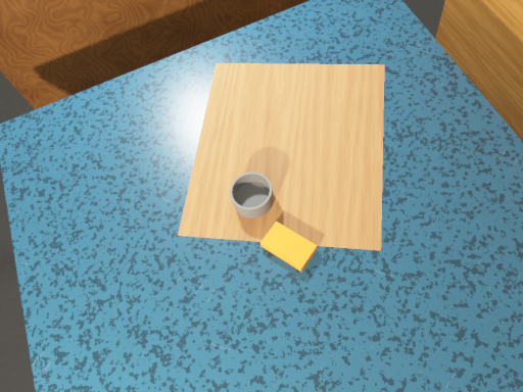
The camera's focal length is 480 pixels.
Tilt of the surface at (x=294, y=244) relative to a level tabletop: 0°
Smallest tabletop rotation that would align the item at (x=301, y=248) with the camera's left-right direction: 36°
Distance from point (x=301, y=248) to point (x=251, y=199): 3.8 in
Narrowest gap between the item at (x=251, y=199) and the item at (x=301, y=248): 0.8 in
